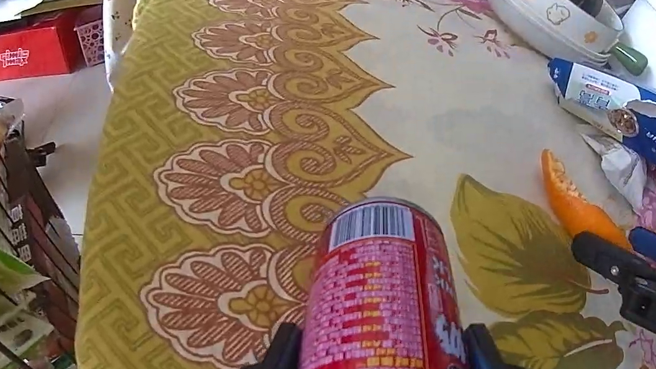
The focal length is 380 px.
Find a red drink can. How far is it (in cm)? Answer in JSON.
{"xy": [383, 338], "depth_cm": 9.3}
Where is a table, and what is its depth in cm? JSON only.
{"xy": [249, 108], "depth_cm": 19.4}
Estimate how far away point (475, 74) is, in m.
0.285
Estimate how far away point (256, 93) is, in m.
0.200
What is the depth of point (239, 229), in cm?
16.1
